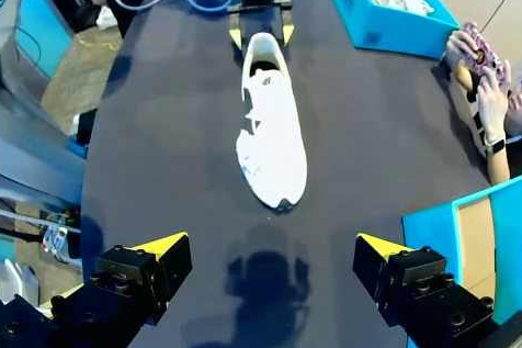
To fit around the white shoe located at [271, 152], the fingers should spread 0.092 metres.
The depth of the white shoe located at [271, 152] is 0.329 metres.
